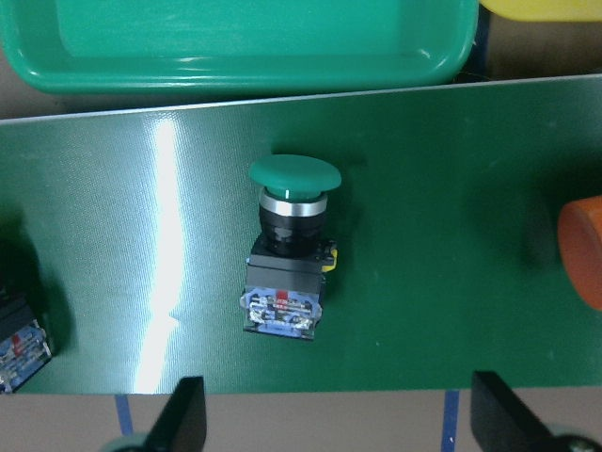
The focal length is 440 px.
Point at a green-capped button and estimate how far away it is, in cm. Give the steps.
Position in the image: (293, 178)
Edge pixels: (251, 177), (340, 177)
Span in the image = 340 − 251 = 89 px
Physical span ≈ 3.7 cm
Distance = focal length × physical span / span in the image = 440 × 3.7 / 89 = 18.3 cm
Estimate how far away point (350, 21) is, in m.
0.239
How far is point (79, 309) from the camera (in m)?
0.227
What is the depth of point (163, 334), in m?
0.228
